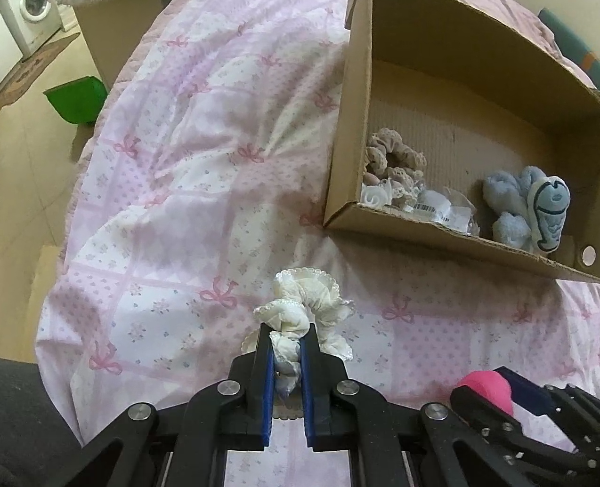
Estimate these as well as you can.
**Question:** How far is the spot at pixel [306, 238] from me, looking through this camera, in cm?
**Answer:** Roughly 20.4 cm from the viewpoint.

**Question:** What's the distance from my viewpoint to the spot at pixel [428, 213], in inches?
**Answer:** Roughly 7.8 in from the viewpoint.

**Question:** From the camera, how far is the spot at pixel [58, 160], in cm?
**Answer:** 77.2 cm, roughly.

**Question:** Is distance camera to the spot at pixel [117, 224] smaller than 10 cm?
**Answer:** No.

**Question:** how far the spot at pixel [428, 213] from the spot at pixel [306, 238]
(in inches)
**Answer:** 3.6 in

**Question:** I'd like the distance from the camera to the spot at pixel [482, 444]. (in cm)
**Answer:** The spot at pixel [482, 444] sits about 4.9 cm away.

